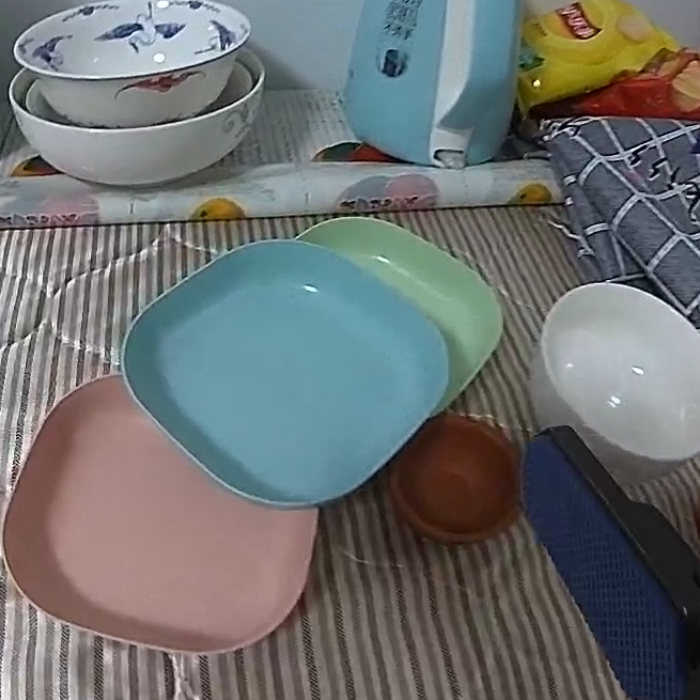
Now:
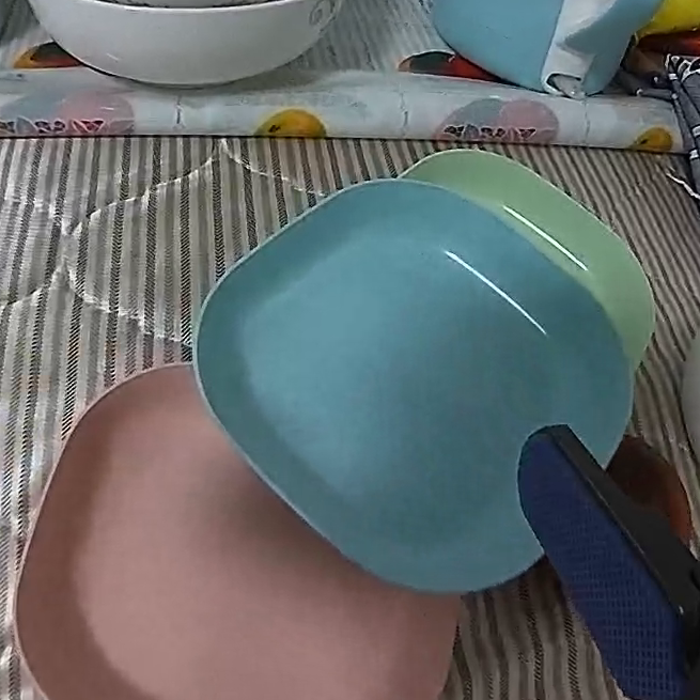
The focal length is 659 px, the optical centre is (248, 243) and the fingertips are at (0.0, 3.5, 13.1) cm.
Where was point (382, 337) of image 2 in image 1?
[265, 350]
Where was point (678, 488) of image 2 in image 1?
[517, 461]
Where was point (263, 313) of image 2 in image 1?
[175, 339]
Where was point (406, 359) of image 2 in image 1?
[281, 365]
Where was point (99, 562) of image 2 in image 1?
[66, 513]
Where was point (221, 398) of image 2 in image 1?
[147, 397]
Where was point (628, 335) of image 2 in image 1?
[470, 344]
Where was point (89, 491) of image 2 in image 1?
[58, 466]
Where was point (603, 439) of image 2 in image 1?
[421, 411]
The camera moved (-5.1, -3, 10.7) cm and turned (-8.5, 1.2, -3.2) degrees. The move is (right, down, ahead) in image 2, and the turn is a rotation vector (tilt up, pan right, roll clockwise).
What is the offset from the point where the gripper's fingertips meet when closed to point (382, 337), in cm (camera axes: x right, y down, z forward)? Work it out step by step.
Match in image 1: (265, 350)
Lens distortion: small
Corrected for the turn = (265, 350) rotated by (8.5, -1.2, 3.2) degrees = (248, 252)
Shift in x = 248 - 382 = -134 px
Pixels from centre = 248 - 248 = 0 px
Depth = (focal length × move right - pixels from centre × move ahead) / shift = (659 × (-5.1) - 0 × 10.7) / (-134) = (-3360.9 - 0) / (-134) = -3360.9 / (-134) = 25.1 cm
Right of the camera = (x - centre x) × depth / focal length = (382 - 248) × 25.1 / 659 = 5.1 cm
Down from the camera = (y - centre y) × depth / focal length = (337 - 243) × 25.1 / 659 = 3.6 cm
Offset = (right, down, depth) - fingertips = (5.1, 3.6, 25.1) - (0.0, 3.5, 13.1) = (5.1, 0.1, 12.0) cm
If I closed now, would that point be between the fingertips? no
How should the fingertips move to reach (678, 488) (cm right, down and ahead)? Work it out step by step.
Match in image 1: (517, 461)
Lens distortion: too large to triangulate
Estimated depth ≈ 21.4 cm
Right of the camera ≈ 17.6 cm
Down from the camera ≈ 10.0 cm
Offset = (right, down, depth) - fingertips = (17.6, 10.0, 21.4) - (0.0, 3.5, 13.1) = (17.6, 6.5, 8.3) cm
If I closed now, would that point be between the fingertips? no
